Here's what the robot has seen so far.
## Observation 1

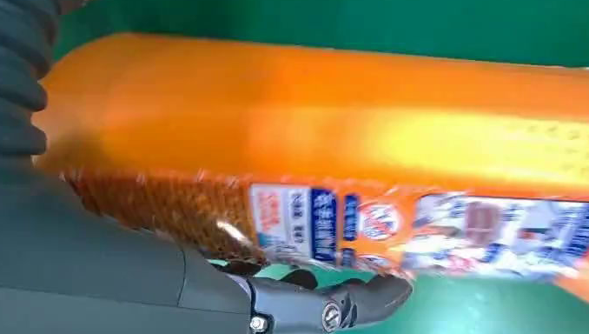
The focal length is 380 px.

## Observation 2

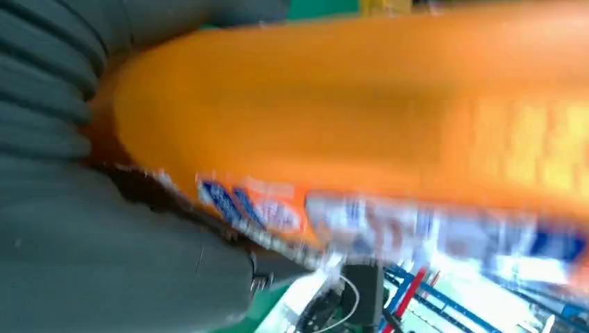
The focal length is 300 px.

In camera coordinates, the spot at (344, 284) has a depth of 95 centimetres.
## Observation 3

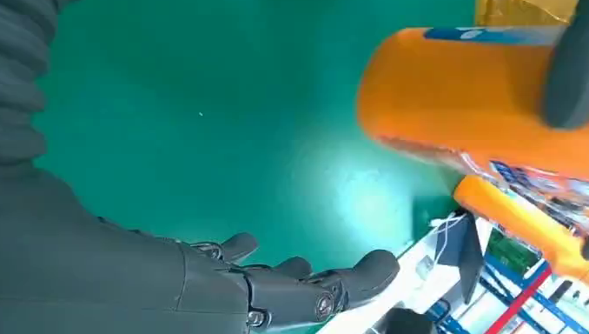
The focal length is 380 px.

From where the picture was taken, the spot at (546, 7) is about 39 centimetres away.
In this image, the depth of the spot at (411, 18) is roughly 38 centimetres.
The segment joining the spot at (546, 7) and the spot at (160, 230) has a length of 45 centimetres.
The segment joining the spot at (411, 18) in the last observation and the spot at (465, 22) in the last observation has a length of 10 centimetres.
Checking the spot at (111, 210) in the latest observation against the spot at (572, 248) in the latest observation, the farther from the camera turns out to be the spot at (572, 248) in the latest observation.
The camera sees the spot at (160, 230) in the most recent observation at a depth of 35 centimetres.
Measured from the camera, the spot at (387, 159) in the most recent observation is 50 centimetres away.
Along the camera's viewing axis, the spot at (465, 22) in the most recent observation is 43 centimetres out.
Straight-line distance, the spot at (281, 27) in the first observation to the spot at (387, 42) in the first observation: 4 centimetres.
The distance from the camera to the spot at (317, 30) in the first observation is 14 centimetres.
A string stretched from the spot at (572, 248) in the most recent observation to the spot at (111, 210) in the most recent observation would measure 63 centimetres.
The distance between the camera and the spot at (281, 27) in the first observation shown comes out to 14 centimetres.
